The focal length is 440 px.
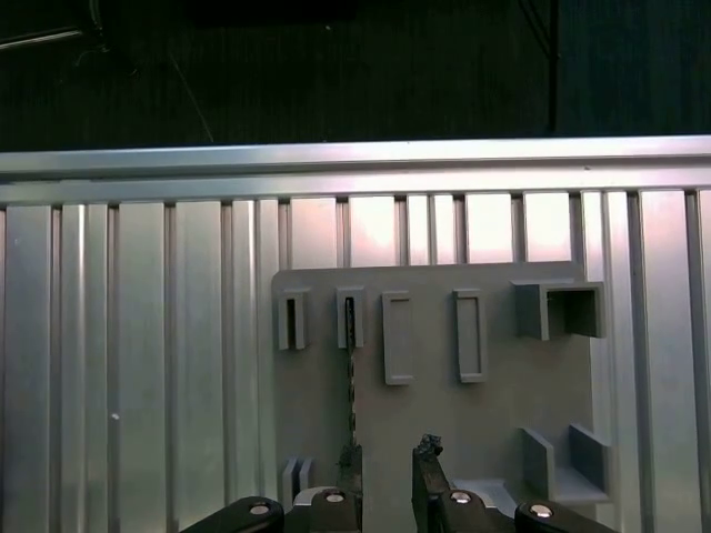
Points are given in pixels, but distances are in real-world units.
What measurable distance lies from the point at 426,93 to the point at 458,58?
125 millimetres

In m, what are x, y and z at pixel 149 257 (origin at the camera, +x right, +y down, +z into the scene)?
(-0.139, -0.011, 0.299)

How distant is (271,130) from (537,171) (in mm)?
901

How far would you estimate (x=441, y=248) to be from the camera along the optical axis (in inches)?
11.69

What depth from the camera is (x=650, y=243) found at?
0.973 ft

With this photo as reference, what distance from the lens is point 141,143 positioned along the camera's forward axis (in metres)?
1.095

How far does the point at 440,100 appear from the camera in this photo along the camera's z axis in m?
1.093

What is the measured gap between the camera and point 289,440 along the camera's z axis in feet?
0.943

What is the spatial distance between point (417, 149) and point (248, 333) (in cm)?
16.9

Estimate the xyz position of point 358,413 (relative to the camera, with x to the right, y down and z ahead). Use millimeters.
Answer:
(3, 92, 287)

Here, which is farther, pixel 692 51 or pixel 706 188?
pixel 692 51

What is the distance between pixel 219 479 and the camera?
293mm

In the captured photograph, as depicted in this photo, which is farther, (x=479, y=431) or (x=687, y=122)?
(x=687, y=122)

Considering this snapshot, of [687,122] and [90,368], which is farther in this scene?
[687,122]

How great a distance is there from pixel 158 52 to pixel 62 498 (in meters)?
1.117

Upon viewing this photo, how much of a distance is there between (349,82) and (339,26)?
0.153 metres

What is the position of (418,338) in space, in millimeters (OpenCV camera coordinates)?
(42, 43, 288)

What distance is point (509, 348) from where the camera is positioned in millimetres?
288

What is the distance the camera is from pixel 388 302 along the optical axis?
27.9 cm

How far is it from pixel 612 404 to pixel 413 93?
96.4 centimetres

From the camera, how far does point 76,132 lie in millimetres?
1098
